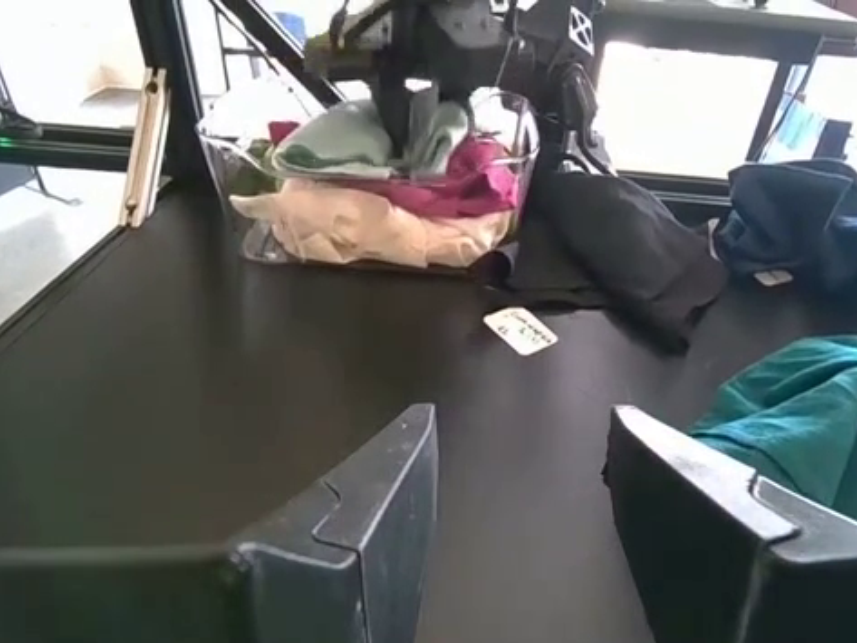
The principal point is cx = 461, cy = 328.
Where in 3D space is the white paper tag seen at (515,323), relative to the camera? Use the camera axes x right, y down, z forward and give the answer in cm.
[3.5, -0.3, 44.5]

